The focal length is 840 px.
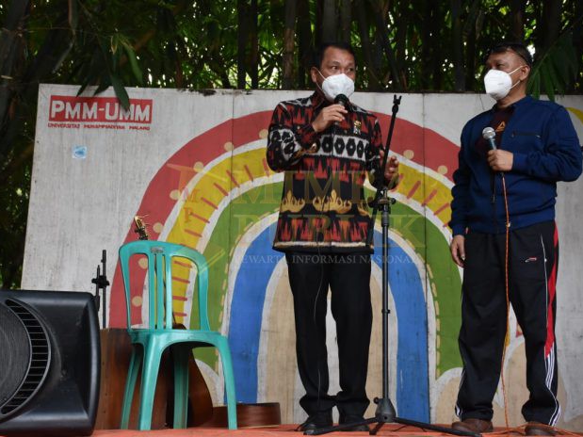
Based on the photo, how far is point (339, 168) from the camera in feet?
10.4

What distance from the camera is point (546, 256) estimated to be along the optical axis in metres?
2.84

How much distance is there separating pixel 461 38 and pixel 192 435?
120 inches

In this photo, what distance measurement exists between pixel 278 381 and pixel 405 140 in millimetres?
1385

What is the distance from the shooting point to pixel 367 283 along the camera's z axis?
10.3 ft

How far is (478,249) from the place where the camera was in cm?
294

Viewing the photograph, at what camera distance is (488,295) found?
2.91 meters

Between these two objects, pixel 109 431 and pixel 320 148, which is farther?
pixel 320 148

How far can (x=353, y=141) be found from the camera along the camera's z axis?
10.5 ft

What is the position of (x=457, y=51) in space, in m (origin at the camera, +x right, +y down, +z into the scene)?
(0.92, -0.92, 4.63)

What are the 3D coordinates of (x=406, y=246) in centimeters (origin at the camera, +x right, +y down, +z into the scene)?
(58, 14, 426)

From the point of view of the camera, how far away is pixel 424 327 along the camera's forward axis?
4154 millimetres

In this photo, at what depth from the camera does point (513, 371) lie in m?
4.09

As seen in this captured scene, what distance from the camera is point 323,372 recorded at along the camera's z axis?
3.08 m

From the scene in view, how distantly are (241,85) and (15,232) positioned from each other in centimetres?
201

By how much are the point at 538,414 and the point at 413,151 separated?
1.89 metres

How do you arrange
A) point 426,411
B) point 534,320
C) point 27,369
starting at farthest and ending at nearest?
point 426,411, point 534,320, point 27,369

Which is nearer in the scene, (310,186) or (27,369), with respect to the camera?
(27,369)

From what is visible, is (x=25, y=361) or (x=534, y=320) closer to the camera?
(x=25, y=361)

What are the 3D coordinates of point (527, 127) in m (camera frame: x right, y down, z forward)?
(0.83, -0.32, 2.95)

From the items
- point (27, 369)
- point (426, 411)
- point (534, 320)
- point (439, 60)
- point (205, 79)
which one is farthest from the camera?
point (205, 79)

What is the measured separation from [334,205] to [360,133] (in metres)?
0.32

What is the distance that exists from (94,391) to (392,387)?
220cm
